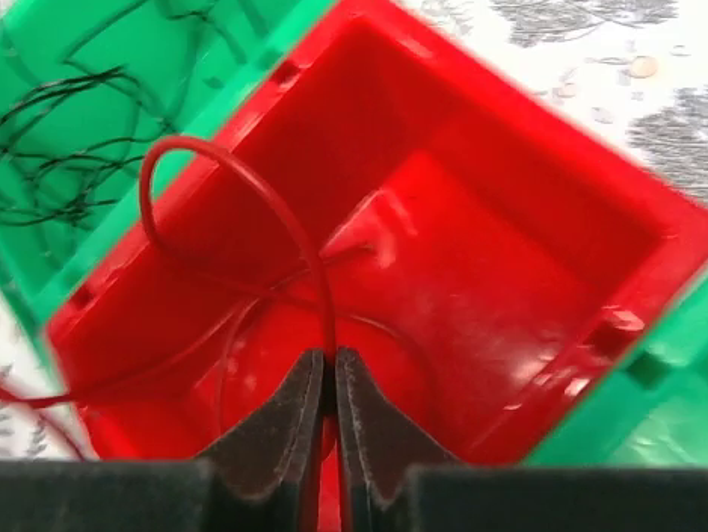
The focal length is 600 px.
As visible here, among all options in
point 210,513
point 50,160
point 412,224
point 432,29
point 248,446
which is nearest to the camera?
point 210,513

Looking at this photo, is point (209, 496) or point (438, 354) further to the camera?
point (438, 354)

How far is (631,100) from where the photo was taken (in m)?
0.218

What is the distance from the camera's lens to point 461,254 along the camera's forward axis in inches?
8.58

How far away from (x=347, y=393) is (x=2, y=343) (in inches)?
9.81

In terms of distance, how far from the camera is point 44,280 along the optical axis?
239 mm

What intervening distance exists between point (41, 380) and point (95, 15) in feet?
0.535

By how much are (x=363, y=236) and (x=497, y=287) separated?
0.055 m

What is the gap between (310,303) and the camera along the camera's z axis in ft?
0.754

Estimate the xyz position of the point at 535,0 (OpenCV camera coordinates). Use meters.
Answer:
(0.072, -0.106, 0.242)

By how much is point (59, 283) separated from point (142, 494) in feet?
0.546

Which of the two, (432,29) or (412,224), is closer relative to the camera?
(432,29)

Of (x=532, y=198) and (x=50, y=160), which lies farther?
(x=50, y=160)

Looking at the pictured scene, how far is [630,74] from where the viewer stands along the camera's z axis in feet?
0.724

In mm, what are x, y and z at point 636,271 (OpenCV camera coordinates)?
(60, 1, 128)

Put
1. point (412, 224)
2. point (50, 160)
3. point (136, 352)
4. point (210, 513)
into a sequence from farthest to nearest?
point (50, 160) > point (412, 224) > point (136, 352) > point (210, 513)

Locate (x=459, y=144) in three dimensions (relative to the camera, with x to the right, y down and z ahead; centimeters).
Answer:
(3.3, -3.7, 18.6)

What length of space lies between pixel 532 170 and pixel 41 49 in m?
0.192

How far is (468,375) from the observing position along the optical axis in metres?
0.205

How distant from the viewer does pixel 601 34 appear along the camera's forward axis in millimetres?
229

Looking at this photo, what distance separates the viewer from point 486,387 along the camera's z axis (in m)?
0.202

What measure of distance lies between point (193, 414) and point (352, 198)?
0.349 ft

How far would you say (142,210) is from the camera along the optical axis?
0.533 ft
